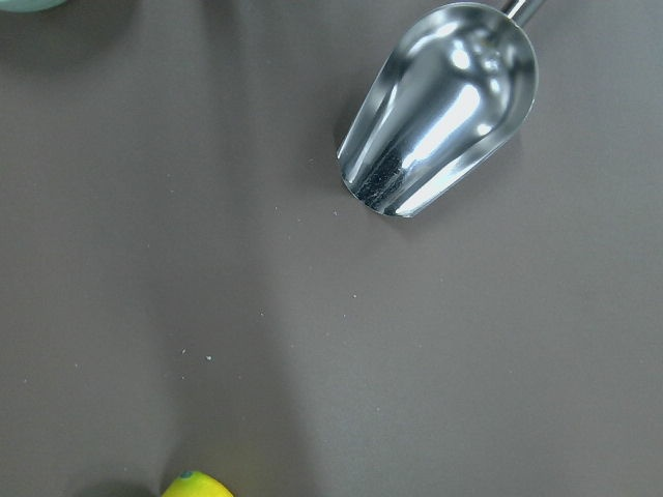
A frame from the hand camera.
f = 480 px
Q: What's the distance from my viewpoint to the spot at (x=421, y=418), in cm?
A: 36.3cm.
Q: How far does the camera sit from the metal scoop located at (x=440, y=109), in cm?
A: 33.0cm.
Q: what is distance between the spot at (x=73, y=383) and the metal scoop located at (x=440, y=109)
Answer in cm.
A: 33.8cm.
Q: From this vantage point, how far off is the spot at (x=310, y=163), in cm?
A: 35.7cm.
